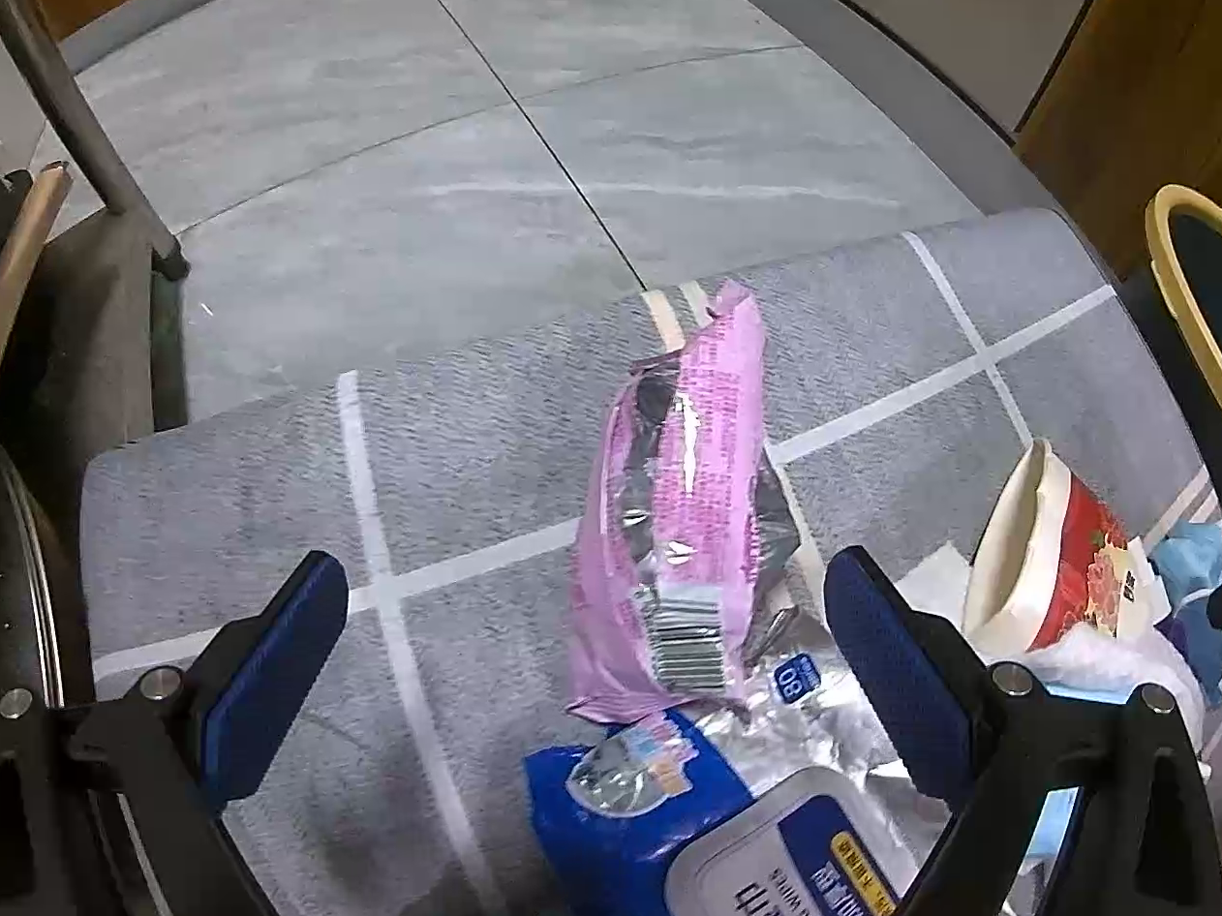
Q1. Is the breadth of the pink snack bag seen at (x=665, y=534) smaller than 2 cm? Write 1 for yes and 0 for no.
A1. 0

